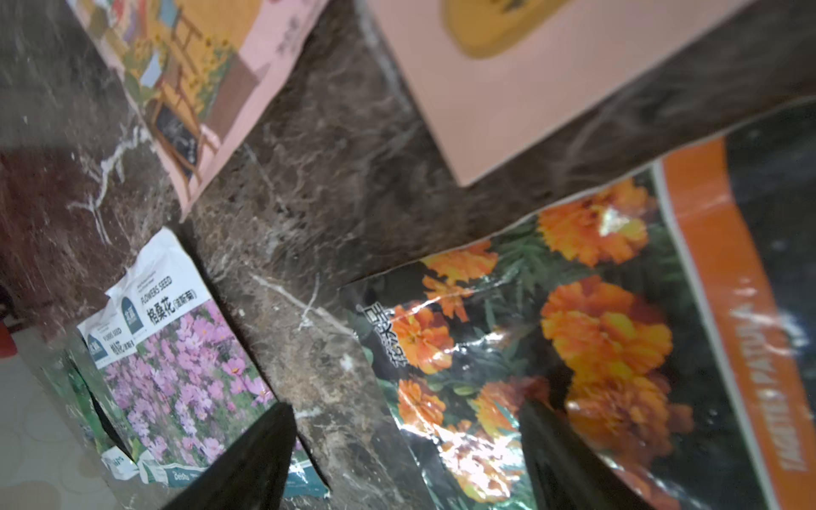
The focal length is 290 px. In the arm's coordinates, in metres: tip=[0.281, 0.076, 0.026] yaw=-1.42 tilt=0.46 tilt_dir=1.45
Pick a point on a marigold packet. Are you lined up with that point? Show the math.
Marigold packet: at (574, 330)
Going straight down, the gripper lands at: (424, 386)
Error right in the image ≈ 0.043 m
Error up in the image ≈ 0.036 m
Image right, in the arm's axes = (cos(yaw), sin(yaw)) = (cos(-1.42), sin(-1.42)) = (0.150, -0.989)
Image up, in the arm's axes = (-sin(yaw), cos(yaw)) = (0.989, 0.150)
Move = error right · image right + error up · image up = 0.043 · (0.150, -0.989) + 0.036 · (0.989, 0.150) = (0.042, -0.037) m
Goal = tip + move = (0.281, 0.076) + (0.042, -0.037) = (0.323, 0.039) m
Length of the move = √(0.042² + (-0.037)²) = 0.056 m
Lined up (within 0.02 m)? 0.056 ≥ 0.02, so no
